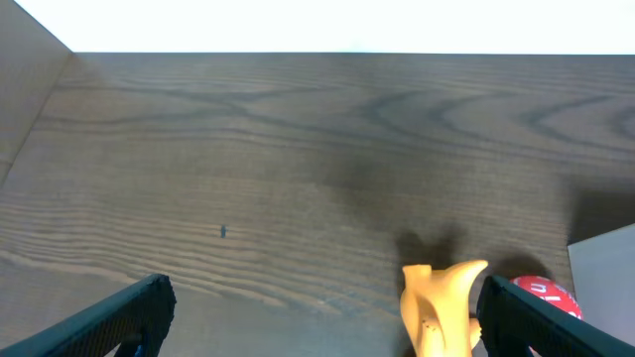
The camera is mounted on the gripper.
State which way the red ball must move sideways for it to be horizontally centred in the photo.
left
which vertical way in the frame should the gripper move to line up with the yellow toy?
down
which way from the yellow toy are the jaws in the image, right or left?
left
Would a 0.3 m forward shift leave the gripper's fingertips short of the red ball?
nope
